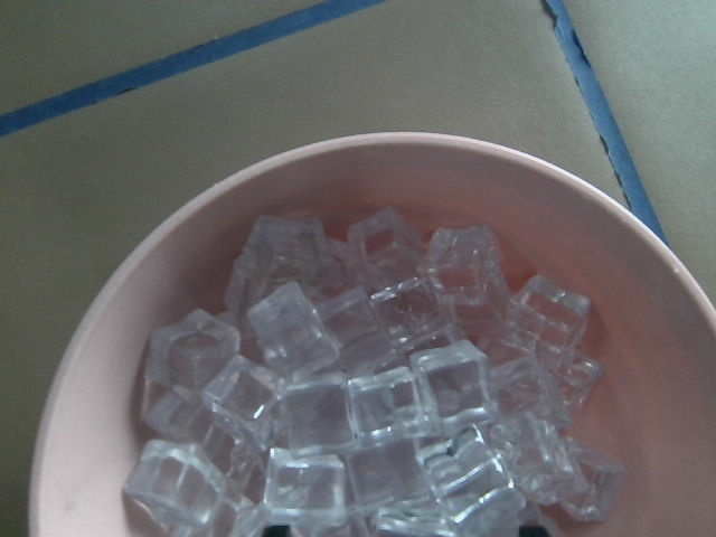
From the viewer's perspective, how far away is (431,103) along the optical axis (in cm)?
25.2

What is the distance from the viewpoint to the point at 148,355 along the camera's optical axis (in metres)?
0.175

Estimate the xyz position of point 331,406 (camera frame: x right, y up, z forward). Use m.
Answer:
(-0.009, -0.048, 0.176)

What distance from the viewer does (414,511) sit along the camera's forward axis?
0.163 meters

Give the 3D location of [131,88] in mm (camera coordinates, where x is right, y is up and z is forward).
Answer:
(-110, 86, 250)

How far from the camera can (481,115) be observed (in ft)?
0.825

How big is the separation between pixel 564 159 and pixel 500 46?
64 millimetres

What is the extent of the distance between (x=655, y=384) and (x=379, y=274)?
101 millimetres

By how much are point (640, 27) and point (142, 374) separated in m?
0.277

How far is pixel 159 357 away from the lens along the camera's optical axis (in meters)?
0.177

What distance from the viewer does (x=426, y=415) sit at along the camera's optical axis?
0.173m

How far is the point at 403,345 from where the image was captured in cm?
18.8

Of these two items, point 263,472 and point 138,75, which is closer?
point 263,472

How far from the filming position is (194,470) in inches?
7.06

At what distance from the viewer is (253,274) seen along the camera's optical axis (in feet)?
0.602

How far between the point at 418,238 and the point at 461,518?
95mm

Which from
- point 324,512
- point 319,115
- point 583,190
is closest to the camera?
point 583,190

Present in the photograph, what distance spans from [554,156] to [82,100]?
23.0 centimetres

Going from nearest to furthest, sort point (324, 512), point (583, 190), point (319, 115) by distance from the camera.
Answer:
point (583, 190), point (324, 512), point (319, 115)

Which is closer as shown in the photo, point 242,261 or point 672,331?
point 672,331

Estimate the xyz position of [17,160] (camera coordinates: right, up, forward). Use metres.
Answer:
(-0.163, 0.051, 0.246)

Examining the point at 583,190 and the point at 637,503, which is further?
the point at 637,503

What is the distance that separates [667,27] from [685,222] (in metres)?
0.099
